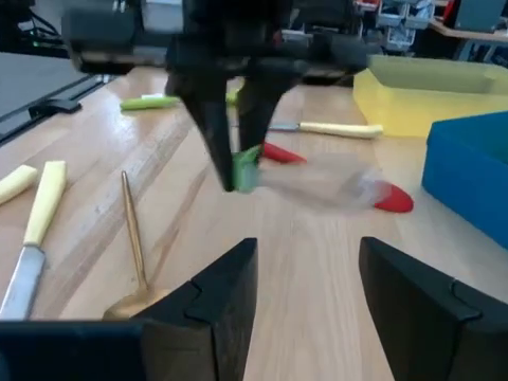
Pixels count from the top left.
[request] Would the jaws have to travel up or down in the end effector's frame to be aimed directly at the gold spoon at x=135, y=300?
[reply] Down.
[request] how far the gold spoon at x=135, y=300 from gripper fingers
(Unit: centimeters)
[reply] About 16.5 cm.
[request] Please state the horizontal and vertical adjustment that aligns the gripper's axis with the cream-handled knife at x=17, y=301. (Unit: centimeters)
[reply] Left 17.7 cm, then down 8.8 cm.
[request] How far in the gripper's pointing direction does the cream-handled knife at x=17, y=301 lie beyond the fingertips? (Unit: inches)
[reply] About 3.3 in.
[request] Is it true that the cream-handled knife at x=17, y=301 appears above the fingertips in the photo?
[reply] No.
